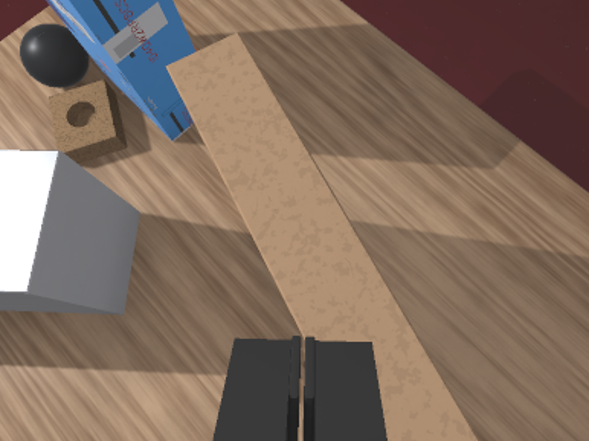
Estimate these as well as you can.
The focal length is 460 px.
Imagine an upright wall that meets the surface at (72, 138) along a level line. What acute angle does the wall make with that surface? 90°
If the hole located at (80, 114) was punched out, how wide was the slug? 2.6 cm
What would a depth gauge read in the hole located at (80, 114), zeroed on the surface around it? 1.4 cm
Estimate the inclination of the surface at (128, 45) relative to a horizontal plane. 90°
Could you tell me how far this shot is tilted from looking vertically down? 17°
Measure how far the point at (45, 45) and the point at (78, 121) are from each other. 6.8 cm
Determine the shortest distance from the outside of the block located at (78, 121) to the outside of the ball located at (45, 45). 0.8 cm
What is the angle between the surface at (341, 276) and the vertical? 90°
